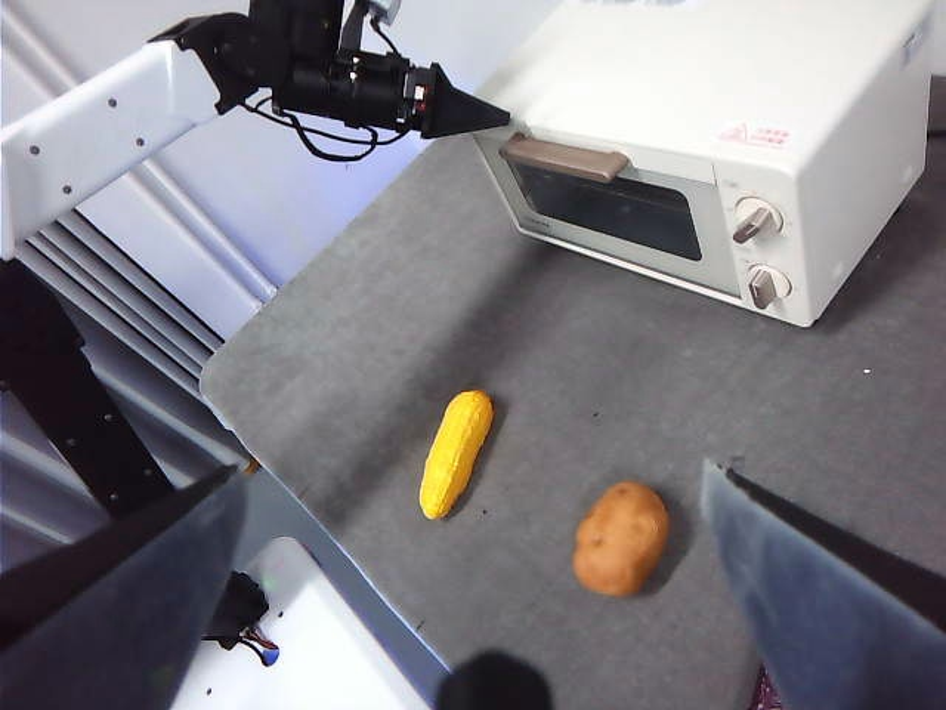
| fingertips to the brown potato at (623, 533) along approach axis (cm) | 30.3 |
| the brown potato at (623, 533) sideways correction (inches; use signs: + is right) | 4.1 |
